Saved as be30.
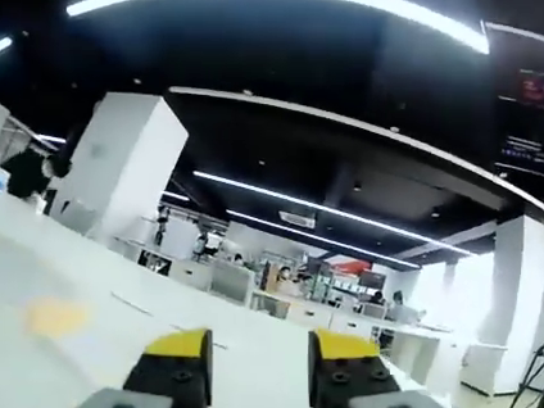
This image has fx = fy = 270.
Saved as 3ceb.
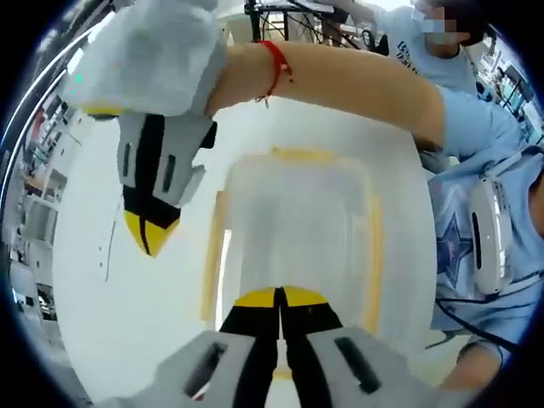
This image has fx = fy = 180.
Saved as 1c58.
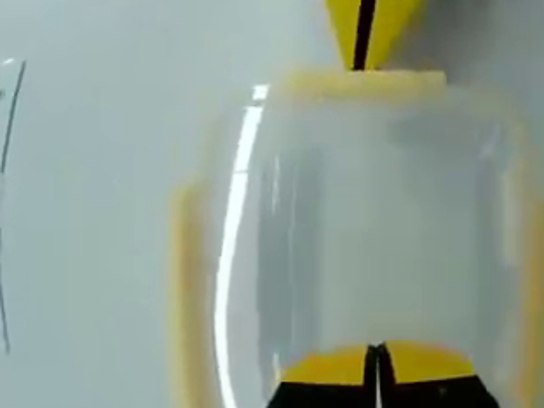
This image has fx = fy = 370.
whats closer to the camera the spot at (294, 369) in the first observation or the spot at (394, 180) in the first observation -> In the depth comparison of the spot at (294, 369) in the first observation and the spot at (394, 180) in the first observation, the closer one is the spot at (294, 369) in the first observation.
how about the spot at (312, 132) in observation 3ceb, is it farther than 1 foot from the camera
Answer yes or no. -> no
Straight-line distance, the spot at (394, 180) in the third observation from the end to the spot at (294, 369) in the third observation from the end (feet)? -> The spot at (394, 180) in the third observation from the end and the spot at (294, 369) in the third observation from the end are 12.5 feet apart.
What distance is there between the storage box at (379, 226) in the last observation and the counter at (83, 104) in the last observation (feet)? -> The vector from the storage box at (379, 226) in the last observation to the counter at (83, 104) in the last observation has a length of 0.8 feet.
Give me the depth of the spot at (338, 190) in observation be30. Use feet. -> The distance from the camera to the spot at (338, 190) in observation be30 is 15.1 feet.
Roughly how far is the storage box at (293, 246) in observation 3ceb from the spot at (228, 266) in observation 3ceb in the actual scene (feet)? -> The segment joining the storage box at (293, 246) in observation 3ceb and the spot at (228, 266) in observation 3ceb has a length of 0.3 feet.
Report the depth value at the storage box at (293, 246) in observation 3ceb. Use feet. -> The distance from the camera to the storage box at (293, 246) in observation 3ceb is 0.7 feet.
